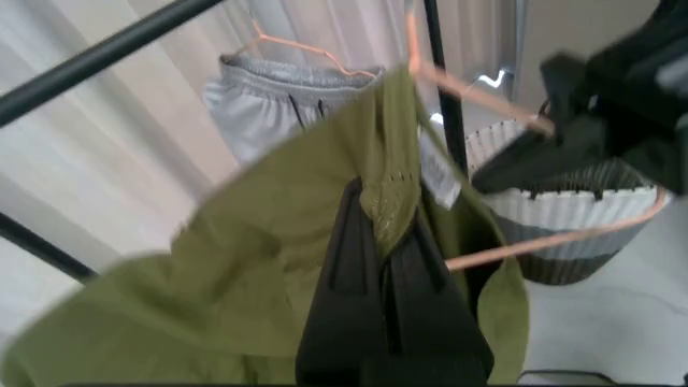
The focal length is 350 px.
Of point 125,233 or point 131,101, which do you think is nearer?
point 131,101

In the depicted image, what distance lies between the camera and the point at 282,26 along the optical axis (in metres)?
1.104

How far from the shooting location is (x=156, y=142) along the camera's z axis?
107.0 cm

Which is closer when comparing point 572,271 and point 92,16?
point 92,16

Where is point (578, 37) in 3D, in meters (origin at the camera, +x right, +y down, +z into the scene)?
(0.920, -0.618, 1.339)

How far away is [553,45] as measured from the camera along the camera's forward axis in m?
1.431

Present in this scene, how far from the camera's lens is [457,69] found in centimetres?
181.4

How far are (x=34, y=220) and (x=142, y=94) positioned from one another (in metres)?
0.483

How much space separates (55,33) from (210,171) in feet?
1.875

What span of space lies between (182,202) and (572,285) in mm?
1346

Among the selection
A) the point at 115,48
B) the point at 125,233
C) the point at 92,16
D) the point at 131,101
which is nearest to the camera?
the point at 115,48

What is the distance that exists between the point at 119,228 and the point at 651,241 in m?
1.758

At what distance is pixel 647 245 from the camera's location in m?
1.109

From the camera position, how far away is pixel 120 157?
3.445 ft

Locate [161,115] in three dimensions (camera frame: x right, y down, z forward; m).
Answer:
(-0.551, -0.244, 1.052)

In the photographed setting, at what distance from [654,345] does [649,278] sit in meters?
0.201

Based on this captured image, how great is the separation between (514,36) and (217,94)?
1480 millimetres

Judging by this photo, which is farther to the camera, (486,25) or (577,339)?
(486,25)

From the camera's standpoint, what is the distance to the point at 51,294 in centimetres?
112.0

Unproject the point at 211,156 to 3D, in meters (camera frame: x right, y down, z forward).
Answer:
(-0.461, -0.137, 1.220)

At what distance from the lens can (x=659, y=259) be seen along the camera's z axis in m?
1.078

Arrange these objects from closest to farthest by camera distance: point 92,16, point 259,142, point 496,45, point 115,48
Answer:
point 115,48
point 259,142
point 92,16
point 496,45

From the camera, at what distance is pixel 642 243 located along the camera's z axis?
111.6 cm
